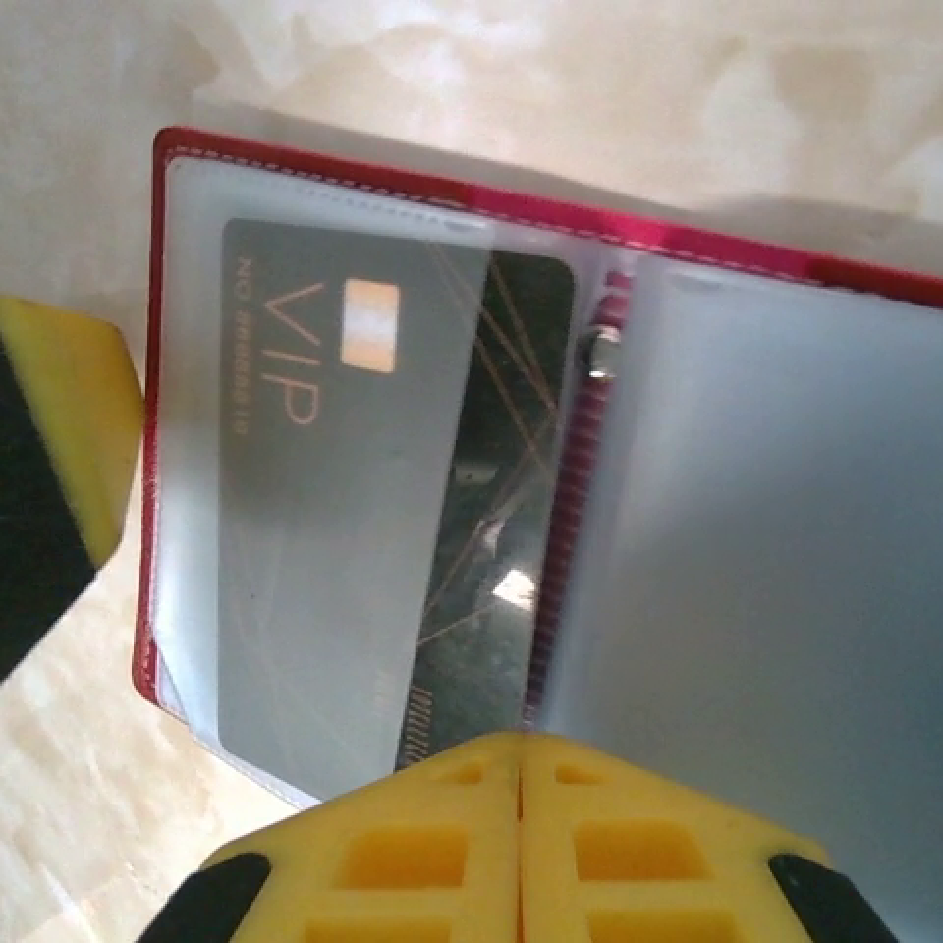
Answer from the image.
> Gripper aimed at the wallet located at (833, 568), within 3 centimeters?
No.
